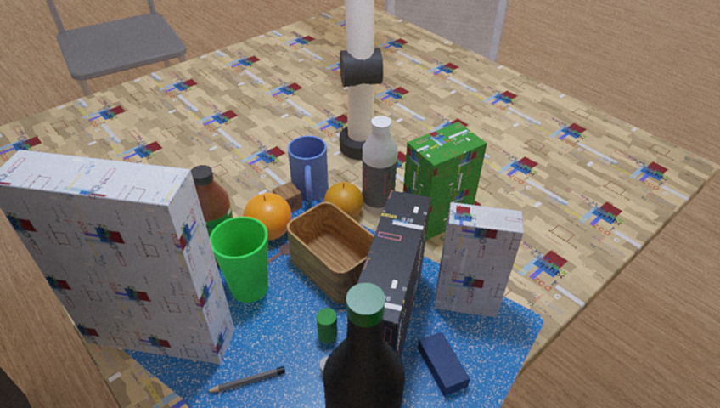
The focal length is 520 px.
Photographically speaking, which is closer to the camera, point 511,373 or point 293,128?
point 511,373

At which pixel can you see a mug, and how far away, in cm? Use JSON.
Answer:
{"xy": [309, 167], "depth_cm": 86.8}

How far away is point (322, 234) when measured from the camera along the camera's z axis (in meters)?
0.862

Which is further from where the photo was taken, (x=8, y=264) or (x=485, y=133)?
(x=8, y=264)

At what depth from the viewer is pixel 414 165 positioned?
2.601 feet

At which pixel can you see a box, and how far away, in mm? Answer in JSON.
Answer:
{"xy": [121, 252], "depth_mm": 558}

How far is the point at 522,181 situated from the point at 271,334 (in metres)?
0.536

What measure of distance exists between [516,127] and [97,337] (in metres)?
0.856

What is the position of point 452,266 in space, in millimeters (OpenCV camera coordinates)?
(122, 83, 693)

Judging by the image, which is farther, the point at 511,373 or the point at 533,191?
the point at 533,191

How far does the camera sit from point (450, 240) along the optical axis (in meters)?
0.660

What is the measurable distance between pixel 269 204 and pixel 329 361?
15.13 inches

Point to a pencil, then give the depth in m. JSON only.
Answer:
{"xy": [248, 380], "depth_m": 0.669}

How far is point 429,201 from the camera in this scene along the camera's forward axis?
69.1 cm

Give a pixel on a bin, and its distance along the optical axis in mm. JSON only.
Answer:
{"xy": [331, 246], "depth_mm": 845}

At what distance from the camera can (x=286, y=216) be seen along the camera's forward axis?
32.56 inches

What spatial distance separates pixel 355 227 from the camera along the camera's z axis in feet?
2.609

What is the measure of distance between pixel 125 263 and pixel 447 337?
0.426 m

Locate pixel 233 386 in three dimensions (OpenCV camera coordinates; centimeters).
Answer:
(-16.0, 23.1, 66.5)

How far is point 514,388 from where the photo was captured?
1542mm

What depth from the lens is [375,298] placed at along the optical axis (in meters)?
0.405
